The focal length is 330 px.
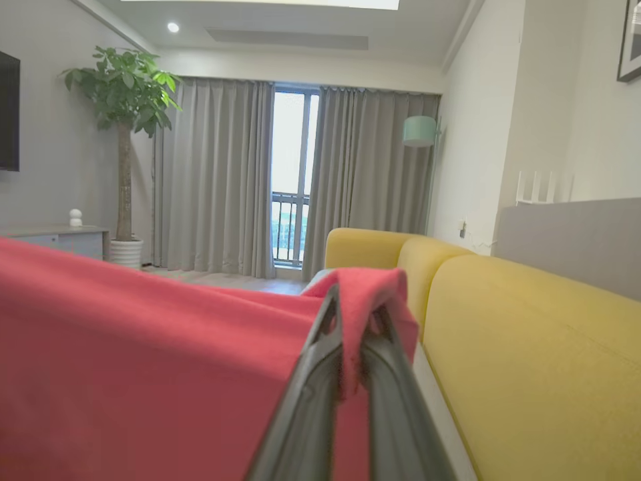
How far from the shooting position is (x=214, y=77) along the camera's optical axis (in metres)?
3.56

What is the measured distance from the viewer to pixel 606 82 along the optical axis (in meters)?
1.20

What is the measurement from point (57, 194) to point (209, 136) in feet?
4.94

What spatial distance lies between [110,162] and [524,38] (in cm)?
331.8

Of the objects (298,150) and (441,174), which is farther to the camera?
(298,150)

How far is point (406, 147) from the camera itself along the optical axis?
132.78 inches

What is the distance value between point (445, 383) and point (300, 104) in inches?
133.67

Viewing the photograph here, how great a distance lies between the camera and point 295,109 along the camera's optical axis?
144.80 inches

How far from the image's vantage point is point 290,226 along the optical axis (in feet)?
12.33

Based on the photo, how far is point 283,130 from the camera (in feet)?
12.16

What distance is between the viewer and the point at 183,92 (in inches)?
145.13

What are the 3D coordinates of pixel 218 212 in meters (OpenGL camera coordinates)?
(-1.089, 0.299, -3.679)

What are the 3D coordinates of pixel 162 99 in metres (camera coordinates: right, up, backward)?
(-1.349, 1.207, -3.020)

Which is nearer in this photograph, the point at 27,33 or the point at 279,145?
the point at 27,33

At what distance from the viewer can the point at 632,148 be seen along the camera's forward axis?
1.03 metres

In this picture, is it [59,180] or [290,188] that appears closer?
[59,180]

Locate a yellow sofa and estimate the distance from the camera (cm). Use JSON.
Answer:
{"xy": [589, 373], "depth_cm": 36.9}

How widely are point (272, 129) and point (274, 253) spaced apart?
4.299 feet
